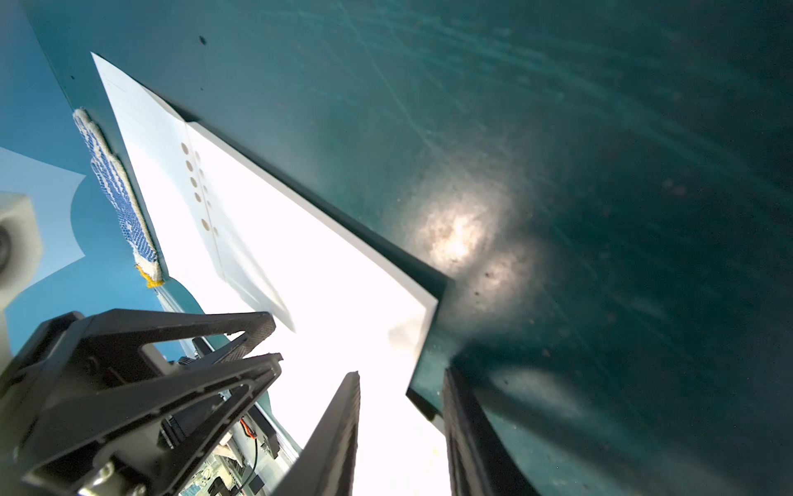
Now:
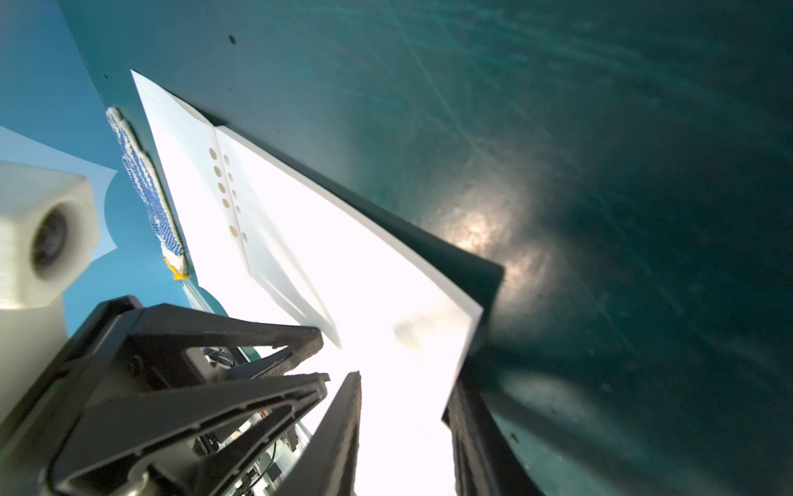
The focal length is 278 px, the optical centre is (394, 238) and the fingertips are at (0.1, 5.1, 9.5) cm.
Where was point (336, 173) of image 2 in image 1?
[303, 171]
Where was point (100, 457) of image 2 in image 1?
[63, 447]
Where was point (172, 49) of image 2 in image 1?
[141, 46]
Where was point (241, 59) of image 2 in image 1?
[212, 60]
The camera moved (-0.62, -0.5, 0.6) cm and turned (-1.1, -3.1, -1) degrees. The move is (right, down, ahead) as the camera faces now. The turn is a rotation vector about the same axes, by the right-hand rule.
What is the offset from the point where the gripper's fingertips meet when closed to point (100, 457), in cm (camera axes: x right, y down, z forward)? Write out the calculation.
In image 1: (63, 447)
Lens distortion: small
Without the rotation = (63, 447) rotated by (1.1, 3.1, 1) degrees = (98, 422)
Disparity in y = 422 − 457 = -35 px
Pixels from centre = 422 − 238 = 184 px
Depth = (focal length × move down − pixels from centre × move ahead) ÷ disparity = (278 × (-0.5) − 184 × 0.6) ÷ (-35) = (-139 − 110.4) ÷ (-35) = -249.4 ÷ (-35) = 7.1 cm
Right of the camera ≈ -7.5 cm
Down from the camera ≈ 5.2 cm
From the fingertips = (right, down, depth) − fingertips = (-7.5, 5.2, 7.1) − (0.1, 5.1, 9.5) = (-7.6, 0.1, -2.4) cm
Between the fingers? no
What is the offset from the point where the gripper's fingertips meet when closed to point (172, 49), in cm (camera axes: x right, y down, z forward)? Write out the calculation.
In image 1: (141, 46)
Lens distortion: small
Without the rotation = (141, 46) rotated by (1.1, 3.1, 1) degrees = (167, 43)
Disparity in y = 43 − 49 = -6 px, too small to triangulate
Estimated depth ≈ 14.6 cm
Right of the camera ≈ -11.7 cm
Down from the camera ≈ -9.3 cm
From the fingertips = (right, down, depth) − fingertips = (-11.7, -9.3, 14.6) − (0.1, 5.1, 9.5) = (-11.8, -14.4, 5.1) cm
Between the fingers? no
